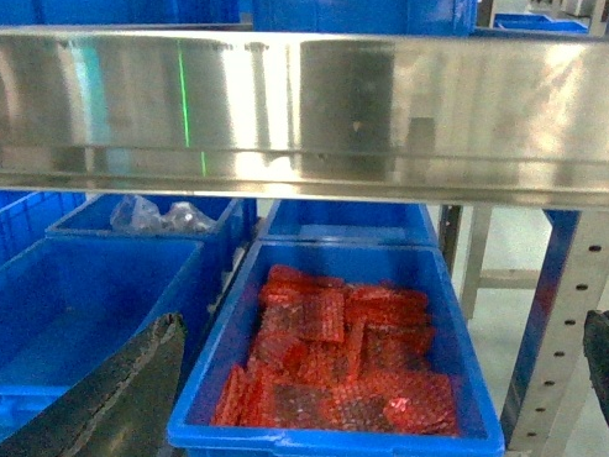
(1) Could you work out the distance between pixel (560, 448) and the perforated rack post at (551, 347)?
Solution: 22.2 cm or so.
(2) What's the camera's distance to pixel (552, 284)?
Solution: Roughly 51.9 cm.
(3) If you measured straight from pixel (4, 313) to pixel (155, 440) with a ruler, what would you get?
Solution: They're about 91.9 cm apart.
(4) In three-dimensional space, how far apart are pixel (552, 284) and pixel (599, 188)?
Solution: It's about 25.8 cm.
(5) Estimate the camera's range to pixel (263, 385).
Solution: About 66.3 cm.
